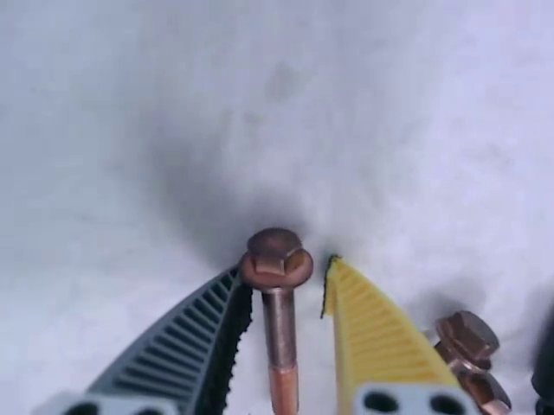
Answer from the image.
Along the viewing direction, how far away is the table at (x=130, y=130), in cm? 10.0 centimeters
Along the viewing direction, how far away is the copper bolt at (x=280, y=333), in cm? 11.0 centimeters
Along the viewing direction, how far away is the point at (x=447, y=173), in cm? 11.0 centimeters
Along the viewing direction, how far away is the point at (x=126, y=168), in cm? 10.4 centimeters
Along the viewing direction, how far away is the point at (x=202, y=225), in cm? 11.2 centimeters
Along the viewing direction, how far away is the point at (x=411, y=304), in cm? 12.7 centimeters
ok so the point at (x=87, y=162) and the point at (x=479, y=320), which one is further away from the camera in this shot the point at (x=479, y=320)
